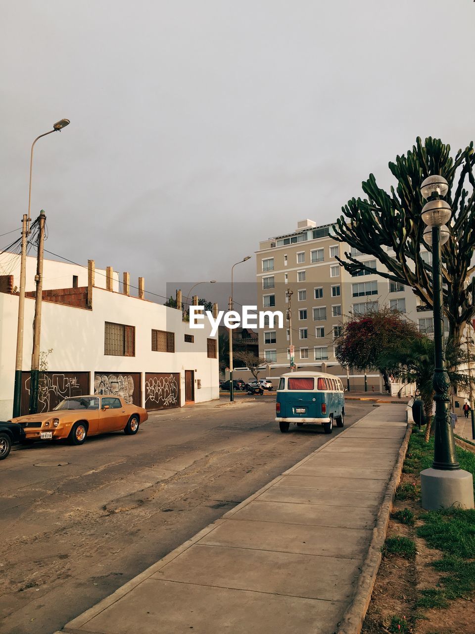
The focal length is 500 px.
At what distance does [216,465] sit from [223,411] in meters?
17.2

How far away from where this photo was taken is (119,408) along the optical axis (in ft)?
56.0

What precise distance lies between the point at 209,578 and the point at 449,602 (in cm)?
214

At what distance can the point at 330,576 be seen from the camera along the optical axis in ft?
15.8

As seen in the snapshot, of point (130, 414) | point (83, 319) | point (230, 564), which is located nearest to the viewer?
point (230, 564)

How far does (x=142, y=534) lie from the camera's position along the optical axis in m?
6.71

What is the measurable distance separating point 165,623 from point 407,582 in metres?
2.45

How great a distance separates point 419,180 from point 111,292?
58.2 ft

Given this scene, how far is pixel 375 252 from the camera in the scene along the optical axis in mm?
16219

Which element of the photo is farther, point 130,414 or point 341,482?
point 130,414

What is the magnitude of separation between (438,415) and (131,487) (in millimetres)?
5618

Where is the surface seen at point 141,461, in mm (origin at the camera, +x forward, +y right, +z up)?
(12039, -2291, -3463)

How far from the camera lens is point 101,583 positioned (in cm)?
507

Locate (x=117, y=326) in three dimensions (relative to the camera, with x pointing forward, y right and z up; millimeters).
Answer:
(28203, -6725, -541)

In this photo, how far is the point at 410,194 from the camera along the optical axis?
15.4 m

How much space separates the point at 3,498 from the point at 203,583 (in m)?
5.42

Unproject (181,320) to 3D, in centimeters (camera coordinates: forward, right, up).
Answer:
(3547, -396, -23)

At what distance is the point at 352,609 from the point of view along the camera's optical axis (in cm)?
401

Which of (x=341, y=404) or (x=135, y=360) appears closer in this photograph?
(x=341, y=404)

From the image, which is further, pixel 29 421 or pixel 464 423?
pixel 464 423

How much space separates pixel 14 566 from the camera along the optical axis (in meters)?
5.56

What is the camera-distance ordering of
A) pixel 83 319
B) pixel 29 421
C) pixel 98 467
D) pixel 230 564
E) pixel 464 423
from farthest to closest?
1. pixel 464 423
2. pixel 83 319
3. pixel 29 421
4. pixel 98 467
5. pixel 230 564

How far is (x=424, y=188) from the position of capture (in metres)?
8.30
